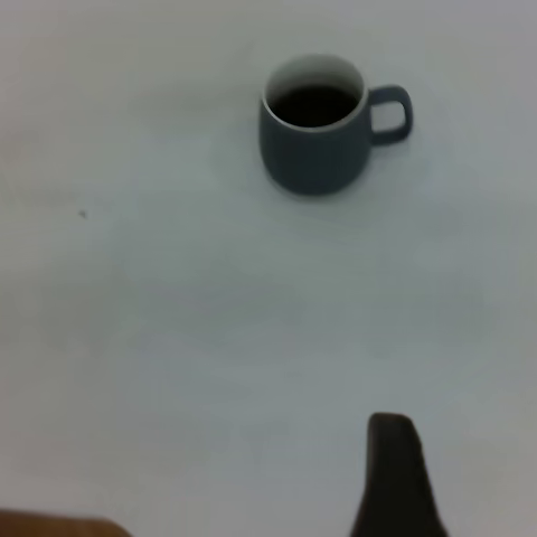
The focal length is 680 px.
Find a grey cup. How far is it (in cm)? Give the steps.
Position in the image: (312, 161)
Opposite edges: (297, 193), (356, 70)
Size in the image = √((356 - 297)² + (193 - 70)²) = 136 px
True size ≈ 11.0 cm
Depth = focal length × true size / size in the image = 680 × 11.0 / 136 = 55.0 cm
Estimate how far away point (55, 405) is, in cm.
50.3
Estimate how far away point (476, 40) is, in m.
0.667
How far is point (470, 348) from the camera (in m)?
0.514
